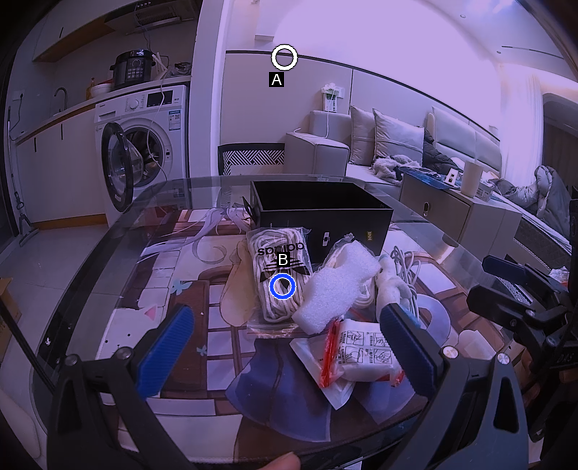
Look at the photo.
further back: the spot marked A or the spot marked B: The spot marked A.
